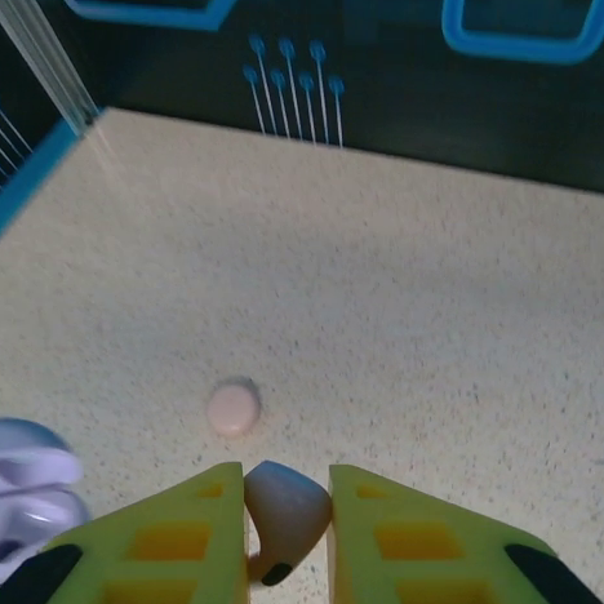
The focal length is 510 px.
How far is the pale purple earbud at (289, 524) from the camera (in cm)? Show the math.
Actual size ≈ 1.6 cm
Edges: (286, 466), (292, 569)
Size in pixels = √((292 - 286)² + (569 - 466)²) = 103 px
Depth = focal length × actual size / size in pixels = 510 × 1.6 / 103 = 7.9 cm
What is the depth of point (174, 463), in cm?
46.1
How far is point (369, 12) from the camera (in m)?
0.479
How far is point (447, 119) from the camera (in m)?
0.540
